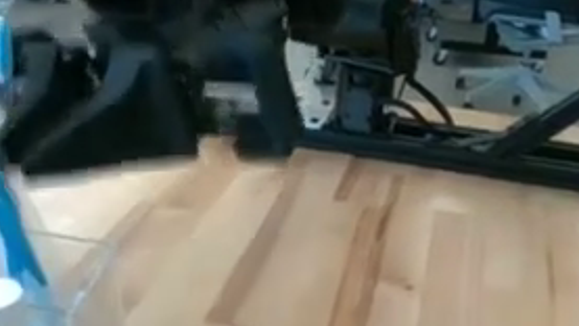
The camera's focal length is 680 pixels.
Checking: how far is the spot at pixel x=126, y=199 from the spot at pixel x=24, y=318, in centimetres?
27.4

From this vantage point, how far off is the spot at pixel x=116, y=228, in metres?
0.520

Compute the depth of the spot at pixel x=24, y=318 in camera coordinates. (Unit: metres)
0.289

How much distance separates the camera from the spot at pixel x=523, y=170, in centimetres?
62.1

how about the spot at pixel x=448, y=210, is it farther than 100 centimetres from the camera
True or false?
false

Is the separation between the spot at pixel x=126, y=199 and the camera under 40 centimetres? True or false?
false

